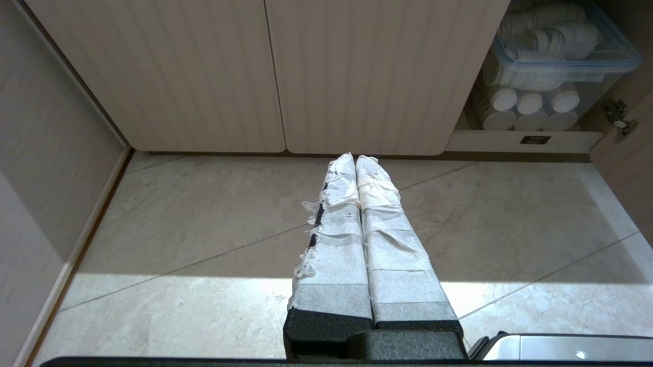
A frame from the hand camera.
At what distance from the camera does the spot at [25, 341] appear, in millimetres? Around 668 millimetres.
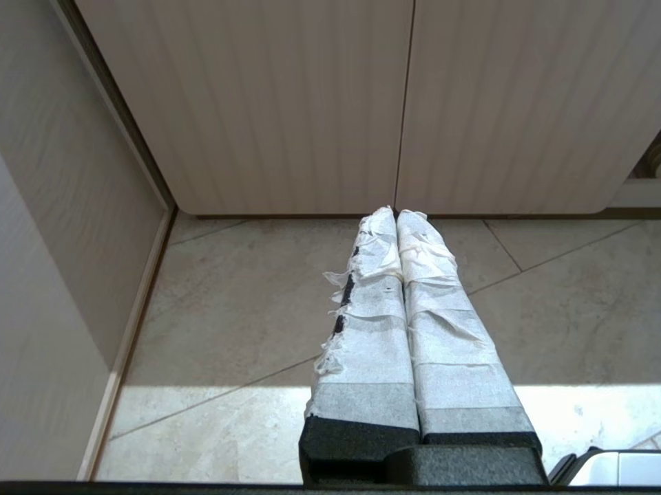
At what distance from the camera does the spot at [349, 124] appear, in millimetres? Around 730 millimetres.
